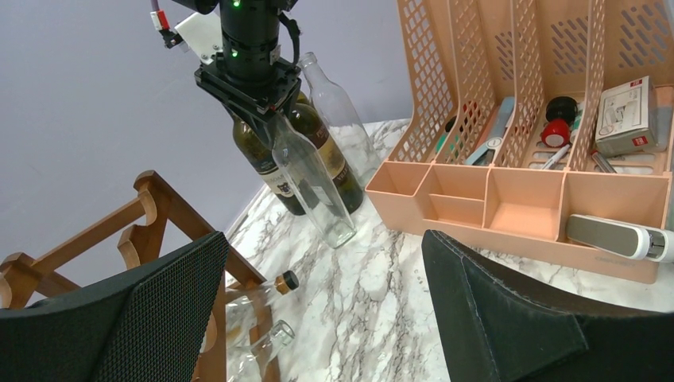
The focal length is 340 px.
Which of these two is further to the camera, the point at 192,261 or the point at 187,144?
the point at 187,144

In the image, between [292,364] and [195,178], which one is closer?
[292,364]

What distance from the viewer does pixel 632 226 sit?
305mm

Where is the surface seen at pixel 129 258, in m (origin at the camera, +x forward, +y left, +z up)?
(0.326, 0.202, -0.060)

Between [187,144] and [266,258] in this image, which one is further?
[187,144]

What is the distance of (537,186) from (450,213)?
115mm

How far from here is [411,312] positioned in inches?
17.02

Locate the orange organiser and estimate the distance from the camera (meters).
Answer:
[493, 207], 0.435 meters

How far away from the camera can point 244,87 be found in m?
0.382

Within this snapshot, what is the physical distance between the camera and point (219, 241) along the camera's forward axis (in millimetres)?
141

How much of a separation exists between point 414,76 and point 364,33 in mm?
215

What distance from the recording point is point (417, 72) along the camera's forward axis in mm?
568

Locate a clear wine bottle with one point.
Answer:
(314,187)

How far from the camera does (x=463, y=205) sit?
448 millimetres

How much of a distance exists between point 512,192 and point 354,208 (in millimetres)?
269

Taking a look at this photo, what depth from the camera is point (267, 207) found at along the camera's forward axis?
765 mm

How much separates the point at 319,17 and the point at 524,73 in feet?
1.437

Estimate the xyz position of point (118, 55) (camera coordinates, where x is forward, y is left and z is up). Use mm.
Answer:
(586, 383, 241)

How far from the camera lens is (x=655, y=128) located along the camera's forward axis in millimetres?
423
